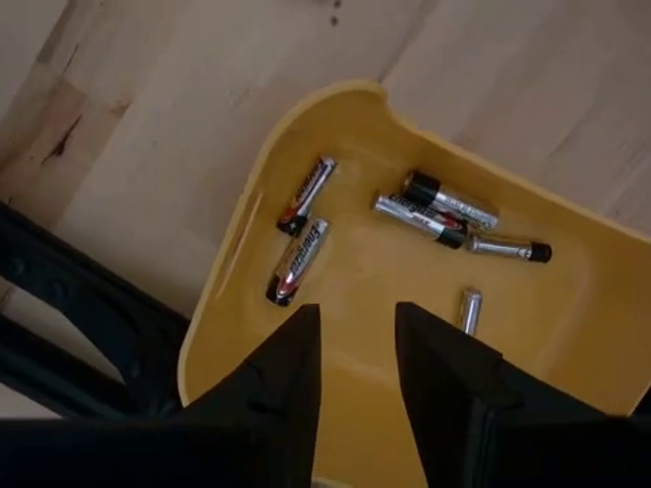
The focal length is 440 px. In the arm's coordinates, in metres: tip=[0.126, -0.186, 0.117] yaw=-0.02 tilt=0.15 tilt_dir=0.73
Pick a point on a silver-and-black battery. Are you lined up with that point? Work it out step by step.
Silver-and-black battery: pixel (425, 190)
Where the gripper would land: (308, 231)
Gap right in the image: about 0.056 m
Gap up in the image: about 0.020 m
Image right, in the arm's axes = (cos(yaw), sin(yaw)) = (cos(-0.02), sin(-0.02)) = (1.000, -0.020)
Image up, in the arm's axes = (-sin(yaw), cos(yaw)) = (0.020, 1.000)
Move = gap right * image right + gap up * image up = 0.056 * (1.000, -0.020) + 0.020 * (0.020, 1.000) = (0.056, 0.019) m
New position = tip + move = (0.126, -0.186) + (0.056, 0.019) = (0.182, -0.167) m
Distance to move = sqrt(0.056^2 + 0.019^2) = 0.059 m
Lined up (within 0.02 m)? 0.059 >= 0.02, so no
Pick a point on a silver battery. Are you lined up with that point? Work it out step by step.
Silver battery: pixel (469, 302)
Where the gripper would land: (308, 231)
Gap right in the image: about 0.087 m
Gap up in the image: about -0.041 m
Image right, in the arm's axes = (cos(yaw), sin(yaw)) = (cos(-0.02), sin(-0.02)) = (1.000, -0.020)
Image up, in the arm's axes = (-sin(yaw), cos(yaw)) = (0.020, 1.000)
Move = gap right * image right + gap up * image up = 0.087 * (1.000, -0.020) + (-0.041) * (0.020, 1.000) = (0.086, -0.043) m
New position = tip + move = (0.126, -0.186) + (0.086, -0.043) = (0.212, -0.229) m
Distance to move = sqrt(0.086^2 + (-0.043)^2) = 0.096 m
Lined up (within 0.02 m)? 0.096 >= 0.02, so no
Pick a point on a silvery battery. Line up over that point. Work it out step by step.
Silvery battery: pixel (446, 228)
Where the gripper would land: (308, 231)
Gap right in the image: about 0.068 m
Gap up in the image: about 0.001 m
Image right, in the arm's axes = (cos(yaw), sin(yaw)) = (cos(-0.02), sin(-0.02)) = (1.000, -0.020)
Image up, in the arm's axes = (-sin(yaw), cos(yaw)) = (0.020, 1.000)
Move = gap right * image right + gap up * image up = 0.068 * (1.000, -0.020) + 0.001 * (0.020, 1.000) = (0.068, 0.000) m
New position = tip + move = (0.126, -0.186) + (0.068, 0.000) = (0.194, -0.186) m
Distance to move = sqrt(0.068^2 + 0.000^2) = 0.068 m
Lined up to begin with (within 0.02 m)? 0.068 >= 0.02, so no
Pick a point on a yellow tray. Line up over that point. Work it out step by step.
Yellow tray: pixel (621, 311)
Where the gripper would land: (308, 231)
Gap right in the image: about 0.157 m
Gap up in the image: about -0.039 m
Image right, in the arm's axes = (cos(yaw), sin(yaw)) = (cos(-0.02), sin(-0.02)) = (1.000, -0.020)
Image up, in the arm's axes = (-sin(yaw), cos(yaw)) = (0.020, 1.000)
Move = gap right * image right + gap up * image up = 0.157 * (1.000, -0.020) + (-0.039) * (0.020, 1.000) = (0.156, -0.042) m
New position = tip + move = (0.126, -0.186) + (0.156, -0.042) = (0.282, -0.228) m
Distance to move = sqrt(0.156^2 + (-0.042)^2) = 0.162 m
Lined up to begin with (within 0.02 m)? 0.162 >= 0.02, so no
